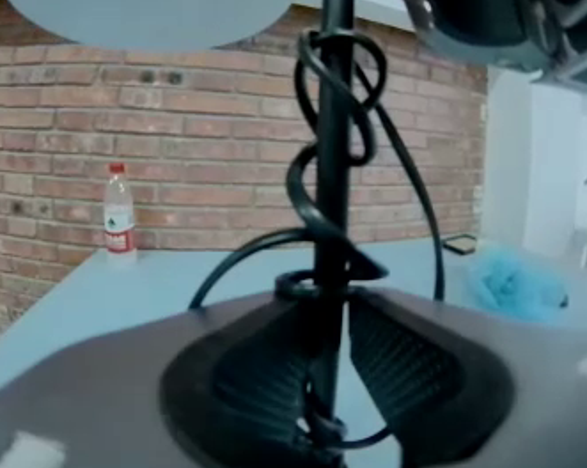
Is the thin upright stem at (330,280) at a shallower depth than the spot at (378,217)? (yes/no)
yes
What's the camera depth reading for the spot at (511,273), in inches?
approx. 18.1 in
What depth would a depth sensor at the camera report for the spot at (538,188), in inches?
approx. 26.5 in
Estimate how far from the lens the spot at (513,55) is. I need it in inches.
approx. 3.4 in
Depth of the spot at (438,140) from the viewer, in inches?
approx. 30.2 in
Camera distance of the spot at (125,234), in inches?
approx. 22.3 in
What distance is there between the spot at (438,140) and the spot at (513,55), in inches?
approx. 31.7 in
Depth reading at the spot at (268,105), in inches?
approx. 25.1 in
